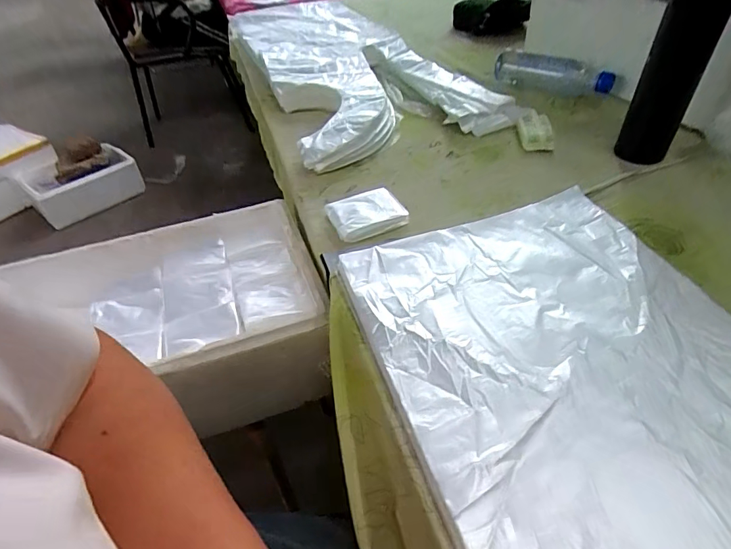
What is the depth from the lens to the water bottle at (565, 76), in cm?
79.4
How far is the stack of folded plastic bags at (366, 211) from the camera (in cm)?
53.1
